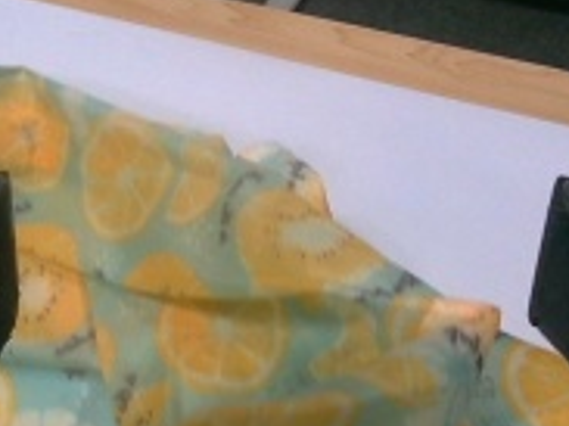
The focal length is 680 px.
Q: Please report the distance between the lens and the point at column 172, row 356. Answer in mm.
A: 233 mm
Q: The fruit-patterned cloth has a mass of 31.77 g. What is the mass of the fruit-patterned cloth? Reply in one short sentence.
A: The cloth has a mass of 31.77 g.
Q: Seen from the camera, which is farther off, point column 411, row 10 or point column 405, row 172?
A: point column 411, row 10
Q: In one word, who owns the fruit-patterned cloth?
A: Unknown
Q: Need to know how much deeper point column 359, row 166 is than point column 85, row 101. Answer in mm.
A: 75 mm
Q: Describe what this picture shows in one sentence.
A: A crumpled teal fabric printed with orange and yellow fruit lies on a white surface with a wooden strip behind it, between two dark gripper fingers.
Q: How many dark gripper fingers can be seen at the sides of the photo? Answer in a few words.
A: Two gripper fingers.
